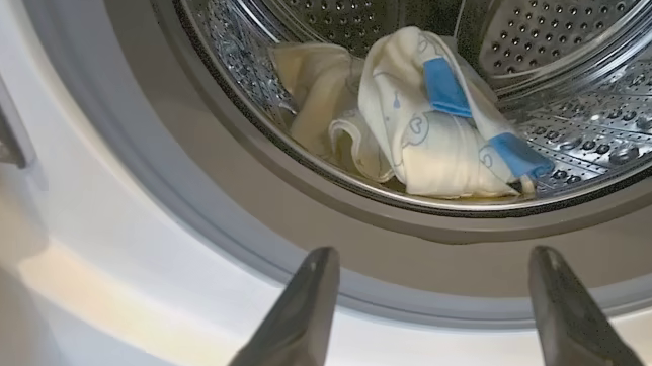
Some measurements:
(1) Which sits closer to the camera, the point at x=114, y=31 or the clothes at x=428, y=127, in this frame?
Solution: the point at x=114, y=31
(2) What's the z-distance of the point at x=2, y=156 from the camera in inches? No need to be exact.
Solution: 8 inches
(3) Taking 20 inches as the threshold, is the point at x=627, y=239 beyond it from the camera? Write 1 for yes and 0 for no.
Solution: 0
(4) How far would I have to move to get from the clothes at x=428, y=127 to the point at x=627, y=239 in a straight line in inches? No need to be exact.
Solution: 5 inches
